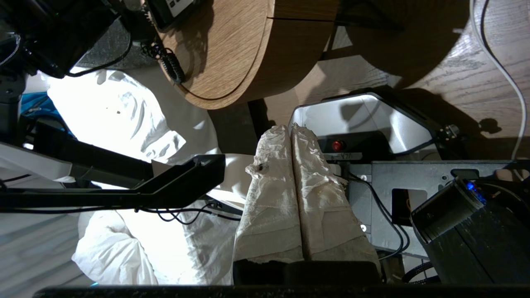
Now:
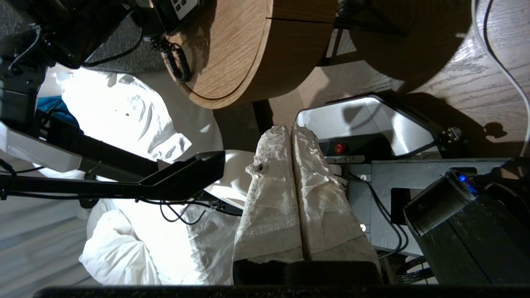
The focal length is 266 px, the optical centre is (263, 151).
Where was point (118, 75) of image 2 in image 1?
[108, 72]
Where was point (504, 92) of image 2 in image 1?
[499, 88]
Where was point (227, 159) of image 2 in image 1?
[228, 164]
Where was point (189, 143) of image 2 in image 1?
[184, 141]
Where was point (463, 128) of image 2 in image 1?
[460, 126]
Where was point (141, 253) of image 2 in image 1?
[136, 251]
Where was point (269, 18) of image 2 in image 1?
[270, 18]
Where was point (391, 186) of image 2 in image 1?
[392, 187]
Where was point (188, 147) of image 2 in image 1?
[183, 144]
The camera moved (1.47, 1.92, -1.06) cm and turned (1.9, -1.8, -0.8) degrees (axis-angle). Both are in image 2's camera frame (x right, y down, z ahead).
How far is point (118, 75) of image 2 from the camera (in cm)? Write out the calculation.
In image 1: (108, 72)
Lens distortion: small
With the camera's turn undone = (108, 72) rotated by (-1.9, 1.8, 0.8) degrees = (121, 81)
Parallax in y = 81 − 75 = 6 px, too small to triangulate
Depth by eye ≈ 81.0 cm
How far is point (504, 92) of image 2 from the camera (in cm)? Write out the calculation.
In image 1: (499, 88)
Lens distortion: too large to triangulate
Depth by eye ≈ 66.1 cm
